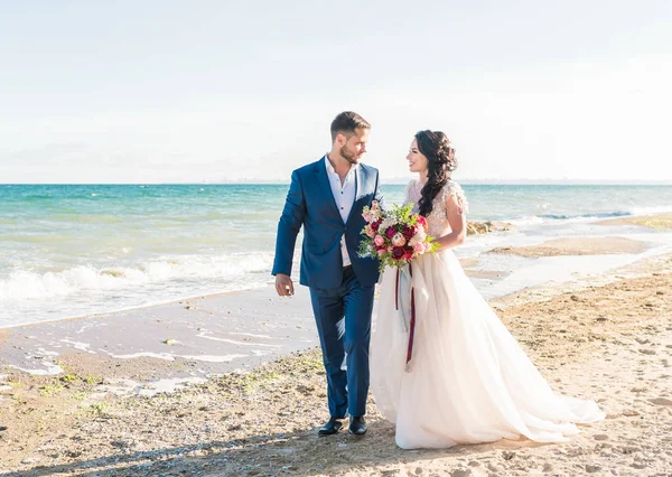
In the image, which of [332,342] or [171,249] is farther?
[171,249]

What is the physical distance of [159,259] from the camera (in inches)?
663

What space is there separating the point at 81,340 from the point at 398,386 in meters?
4.96

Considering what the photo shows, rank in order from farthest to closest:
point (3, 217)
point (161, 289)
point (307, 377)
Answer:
point (3, 217)
point (161, 289)
point (307, 377)

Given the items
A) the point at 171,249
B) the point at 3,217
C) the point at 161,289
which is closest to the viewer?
the point at 161,289

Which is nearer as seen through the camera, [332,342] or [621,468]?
[621,468]

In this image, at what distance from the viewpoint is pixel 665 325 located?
7832 millimetres

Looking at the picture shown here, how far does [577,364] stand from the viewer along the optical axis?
6414mm

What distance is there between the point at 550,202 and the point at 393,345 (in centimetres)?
5658

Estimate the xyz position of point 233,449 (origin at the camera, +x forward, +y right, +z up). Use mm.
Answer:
(4656, -707, -1457)

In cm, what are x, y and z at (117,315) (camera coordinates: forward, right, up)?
(967, -314, -110)

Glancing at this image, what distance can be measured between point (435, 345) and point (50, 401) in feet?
12.0

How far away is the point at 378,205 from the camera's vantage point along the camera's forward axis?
4.39 meters

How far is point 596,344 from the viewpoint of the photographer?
23.5 feet

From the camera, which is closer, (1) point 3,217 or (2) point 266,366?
(2) point 266,366

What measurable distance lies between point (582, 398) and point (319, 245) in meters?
2.46

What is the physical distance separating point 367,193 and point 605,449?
221 cm

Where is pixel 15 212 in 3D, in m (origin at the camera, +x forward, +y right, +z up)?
(35.22, -16.75, 1.37)

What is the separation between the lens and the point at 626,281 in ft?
38.3

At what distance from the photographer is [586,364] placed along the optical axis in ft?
21.0

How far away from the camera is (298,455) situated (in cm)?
443

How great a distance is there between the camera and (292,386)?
20.4 ft

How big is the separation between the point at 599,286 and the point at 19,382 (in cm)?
906
